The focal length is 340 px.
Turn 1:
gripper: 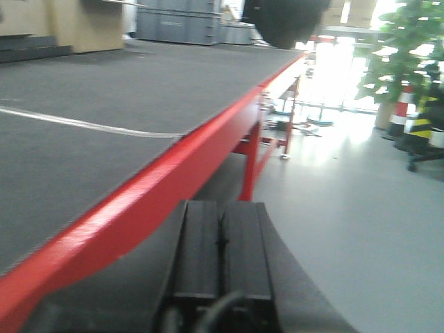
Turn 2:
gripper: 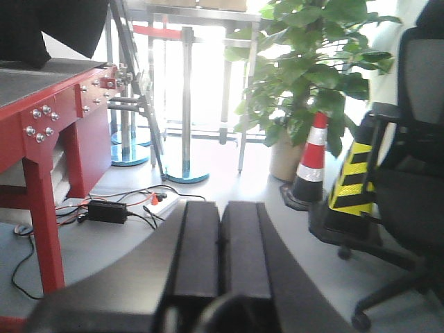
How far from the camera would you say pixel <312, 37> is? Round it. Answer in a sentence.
Relative to the camera, pixel <312, 37> sits at a depth of 1.6m.

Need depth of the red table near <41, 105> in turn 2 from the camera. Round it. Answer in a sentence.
The camera sees the red table near <41, 105> in turn 2 at a depth of 0.7m.

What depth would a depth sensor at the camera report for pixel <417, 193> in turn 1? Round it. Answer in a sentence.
In camera coordinates, pixel <417, 193> in turn 1 has a depth of 2.2m.

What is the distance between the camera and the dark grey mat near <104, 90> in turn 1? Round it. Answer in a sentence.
Relative to the camera, the dark grey mat near <104, 90> in turn 1 sits at a depth of 0.9m.

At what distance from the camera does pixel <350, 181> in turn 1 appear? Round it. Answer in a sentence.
Pixel <350, 181> in turn 1 has a depth from the camera of 2.3m.

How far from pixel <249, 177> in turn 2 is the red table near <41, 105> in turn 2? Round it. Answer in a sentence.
As the crow flies, the red table near <41, 105> in turn 2 to pixel <249, 177> in turn 2 is 1.5m.

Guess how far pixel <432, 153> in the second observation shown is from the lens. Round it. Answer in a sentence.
From where the picture was taken, pixel <432, 153> in the second observation shown is about 1.3m away.

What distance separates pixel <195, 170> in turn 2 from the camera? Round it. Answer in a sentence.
In camera coordinates, pixel <195, 170> in turn 2 has a depth of 2.1m.

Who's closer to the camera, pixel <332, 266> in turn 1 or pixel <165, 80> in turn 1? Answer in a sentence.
Of pixel <165, 80> in turn 1 and pixel <332, 266> in turn 1, the one nearer the lens is pixel <165, 80> in turn 1.

